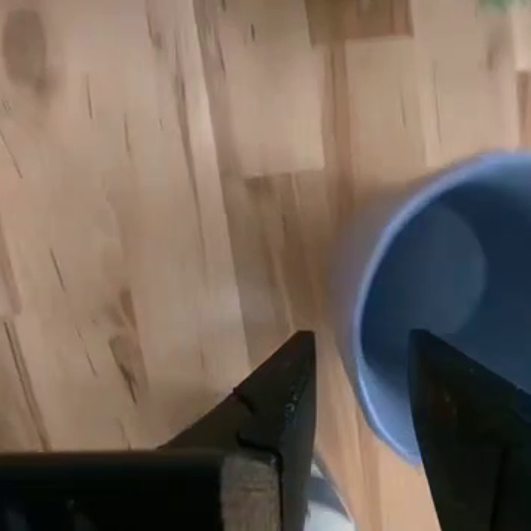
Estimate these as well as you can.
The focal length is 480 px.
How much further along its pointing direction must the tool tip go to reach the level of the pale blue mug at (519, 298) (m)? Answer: 0.073 meters
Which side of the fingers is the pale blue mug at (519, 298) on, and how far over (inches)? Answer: 2.6 inches right
